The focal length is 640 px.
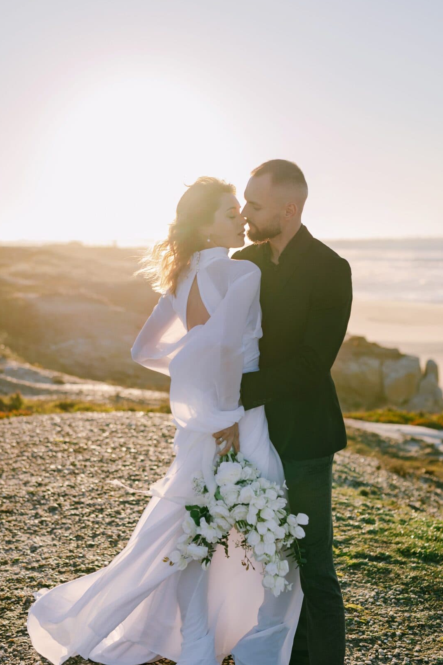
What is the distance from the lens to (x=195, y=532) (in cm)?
355

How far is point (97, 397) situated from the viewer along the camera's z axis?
1745 centimetres

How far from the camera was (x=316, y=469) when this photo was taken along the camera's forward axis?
3.66 m

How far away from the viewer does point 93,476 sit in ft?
29.6

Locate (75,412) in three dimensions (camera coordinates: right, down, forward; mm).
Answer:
(-3074, 1694, 13563)

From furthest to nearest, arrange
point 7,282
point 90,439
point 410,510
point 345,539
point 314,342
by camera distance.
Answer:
point 7,282, point 90,439, point 410,510, point 345,539, point 314,342

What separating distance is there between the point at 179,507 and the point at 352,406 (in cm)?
2048

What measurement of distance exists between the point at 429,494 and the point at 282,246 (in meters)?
8.28

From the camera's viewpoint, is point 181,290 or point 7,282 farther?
point 7,282

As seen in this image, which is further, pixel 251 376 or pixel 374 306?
pixel 374 306

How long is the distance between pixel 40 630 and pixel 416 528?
5.11 m

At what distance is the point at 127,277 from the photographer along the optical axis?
57035 millimetres

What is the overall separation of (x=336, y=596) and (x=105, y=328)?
27908 mm

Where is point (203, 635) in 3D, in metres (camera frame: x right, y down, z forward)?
(-0.11, 1.83, 3.82)

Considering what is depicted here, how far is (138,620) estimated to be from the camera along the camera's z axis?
4.01 m

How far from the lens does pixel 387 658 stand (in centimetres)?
470

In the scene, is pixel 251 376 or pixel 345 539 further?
pixel 345 539

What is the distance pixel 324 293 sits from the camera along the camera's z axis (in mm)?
3478

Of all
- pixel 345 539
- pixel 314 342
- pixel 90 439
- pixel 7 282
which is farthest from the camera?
pixel 7 282

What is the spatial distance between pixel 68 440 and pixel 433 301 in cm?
4028

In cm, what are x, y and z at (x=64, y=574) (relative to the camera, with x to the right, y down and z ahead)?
(-146, 226, 592)

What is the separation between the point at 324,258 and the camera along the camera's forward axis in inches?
139

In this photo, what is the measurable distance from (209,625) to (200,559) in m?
0.62
